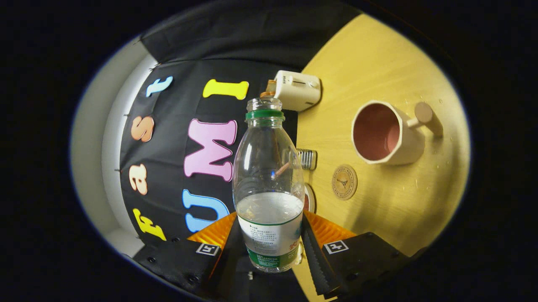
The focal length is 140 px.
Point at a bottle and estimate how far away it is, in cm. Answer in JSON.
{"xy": [267, 183], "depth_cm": 10.0}
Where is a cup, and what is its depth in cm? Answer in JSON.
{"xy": [381, 126], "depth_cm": 14.3}
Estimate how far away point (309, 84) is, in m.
0.387
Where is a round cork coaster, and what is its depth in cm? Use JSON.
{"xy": [344, 176], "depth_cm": 30.9}
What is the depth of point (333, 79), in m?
0.371
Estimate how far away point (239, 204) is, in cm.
10.6
